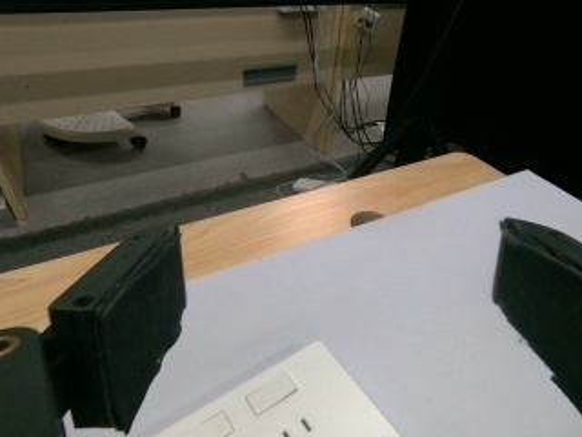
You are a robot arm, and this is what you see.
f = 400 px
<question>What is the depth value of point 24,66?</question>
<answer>1.11 m.</answer>
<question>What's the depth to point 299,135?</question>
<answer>1.94 m.</answer>
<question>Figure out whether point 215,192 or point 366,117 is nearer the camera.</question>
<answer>Point 215,192.</answer>
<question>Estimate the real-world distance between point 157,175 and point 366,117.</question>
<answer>0.97 m.</answer>
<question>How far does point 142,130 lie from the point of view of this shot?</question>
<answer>1.90 m.</answer>
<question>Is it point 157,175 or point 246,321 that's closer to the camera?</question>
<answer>Point 246,321.</answer>
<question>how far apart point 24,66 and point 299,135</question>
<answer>1.14 m.</answer>
